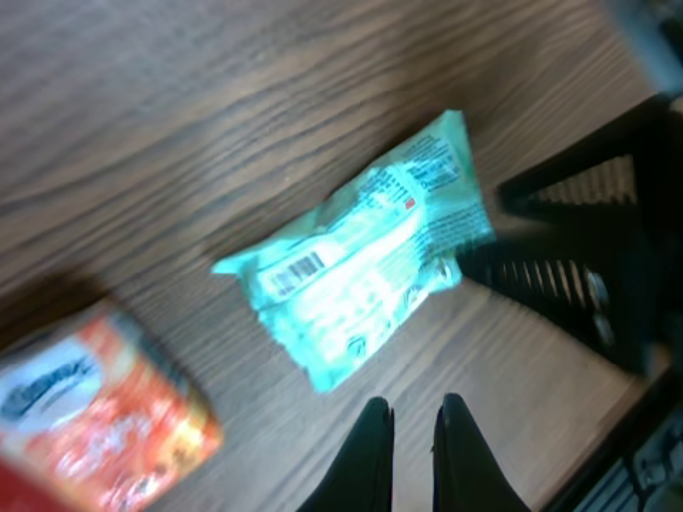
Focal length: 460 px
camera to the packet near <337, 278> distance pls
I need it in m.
0.204 m.

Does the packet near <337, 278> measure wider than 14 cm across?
No.

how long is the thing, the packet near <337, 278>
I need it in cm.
11.3 cm.

